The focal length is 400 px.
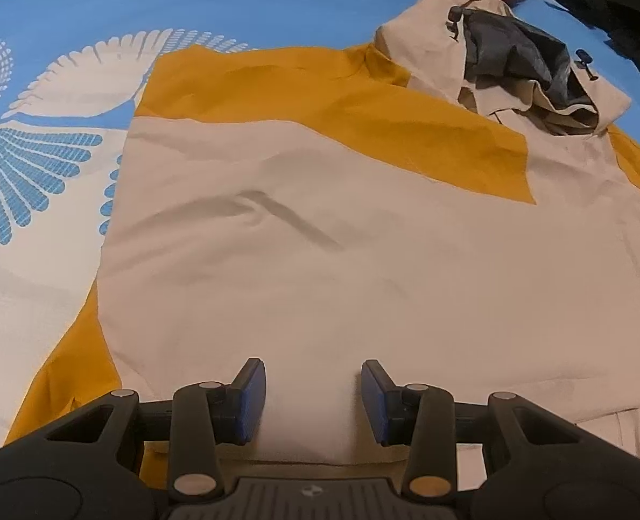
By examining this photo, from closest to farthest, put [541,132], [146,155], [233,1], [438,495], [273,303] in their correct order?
[438,495] → [273,303] → [146,155] → [541,132] → [233,1]

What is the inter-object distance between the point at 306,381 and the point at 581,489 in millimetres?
121

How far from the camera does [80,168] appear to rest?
0.762 ft

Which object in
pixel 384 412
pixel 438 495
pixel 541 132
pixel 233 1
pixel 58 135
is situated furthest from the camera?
pixel 233 1

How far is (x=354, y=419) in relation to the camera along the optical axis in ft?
0.513

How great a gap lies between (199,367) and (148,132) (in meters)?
0.146

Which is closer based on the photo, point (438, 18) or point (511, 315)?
point (511, 315)

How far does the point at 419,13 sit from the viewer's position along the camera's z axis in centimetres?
31.2

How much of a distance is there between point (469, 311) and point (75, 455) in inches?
7.06

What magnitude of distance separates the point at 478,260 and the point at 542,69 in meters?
0.220

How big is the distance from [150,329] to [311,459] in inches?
3.49

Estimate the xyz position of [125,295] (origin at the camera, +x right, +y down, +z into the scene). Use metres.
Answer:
(-0.090, 0.016, 0.169)

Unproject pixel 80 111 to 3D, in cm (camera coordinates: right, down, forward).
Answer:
(-19.0, -12.0, 26.1)

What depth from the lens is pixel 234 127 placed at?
0.694ft

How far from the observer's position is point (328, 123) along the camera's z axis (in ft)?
0.732

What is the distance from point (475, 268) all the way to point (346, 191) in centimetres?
8.0

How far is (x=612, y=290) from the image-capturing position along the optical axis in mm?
220

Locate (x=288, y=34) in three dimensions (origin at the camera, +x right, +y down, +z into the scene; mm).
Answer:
(-31, -221, 346)

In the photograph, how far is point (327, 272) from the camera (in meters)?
0.182

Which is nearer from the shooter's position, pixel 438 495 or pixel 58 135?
pixel 438 495

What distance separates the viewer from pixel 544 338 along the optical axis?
190 mm

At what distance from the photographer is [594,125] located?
27.9cm

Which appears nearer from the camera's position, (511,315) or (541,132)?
(511,315)
